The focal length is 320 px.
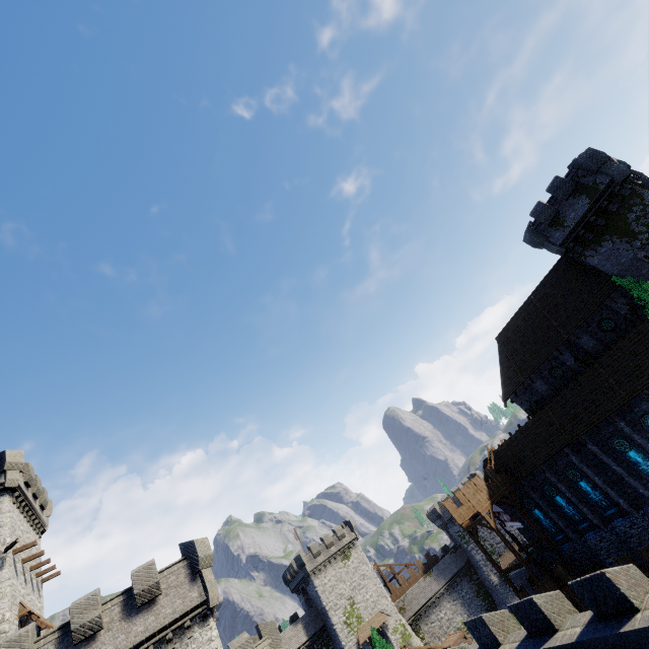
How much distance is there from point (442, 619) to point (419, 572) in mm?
6380

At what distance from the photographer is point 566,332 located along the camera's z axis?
95.1ft

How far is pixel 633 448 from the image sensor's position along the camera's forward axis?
80.6 feet

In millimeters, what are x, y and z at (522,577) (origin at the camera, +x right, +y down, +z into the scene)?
(20008, 25535, 32750)

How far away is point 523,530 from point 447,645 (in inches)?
1105

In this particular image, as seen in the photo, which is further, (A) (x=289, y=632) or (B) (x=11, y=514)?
(A) (x=289, y=632)

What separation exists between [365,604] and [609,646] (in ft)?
173

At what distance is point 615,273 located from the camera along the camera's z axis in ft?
84.9

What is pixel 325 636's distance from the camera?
1861 inches

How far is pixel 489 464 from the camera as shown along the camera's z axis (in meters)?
32.1

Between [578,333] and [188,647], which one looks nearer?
[188,647]

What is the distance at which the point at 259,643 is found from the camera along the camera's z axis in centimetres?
2339

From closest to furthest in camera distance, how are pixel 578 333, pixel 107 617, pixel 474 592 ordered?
pixel 107 617
pixel 578 333
pixel 474 592

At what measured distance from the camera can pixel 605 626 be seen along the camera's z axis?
884 cm

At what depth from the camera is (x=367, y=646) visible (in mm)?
45406

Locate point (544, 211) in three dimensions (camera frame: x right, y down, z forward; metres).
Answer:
(18.98, -9.77, 28.05)

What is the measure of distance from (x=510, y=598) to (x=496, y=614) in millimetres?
54420

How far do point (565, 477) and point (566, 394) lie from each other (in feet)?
23.9

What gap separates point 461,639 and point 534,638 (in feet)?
164

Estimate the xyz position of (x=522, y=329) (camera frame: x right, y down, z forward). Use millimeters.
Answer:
(20753, 478, 33969)

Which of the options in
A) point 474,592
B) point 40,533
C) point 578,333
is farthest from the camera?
point 474,592

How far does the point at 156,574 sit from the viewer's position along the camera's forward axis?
66.0 ft

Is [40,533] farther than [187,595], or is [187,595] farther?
[40,533]
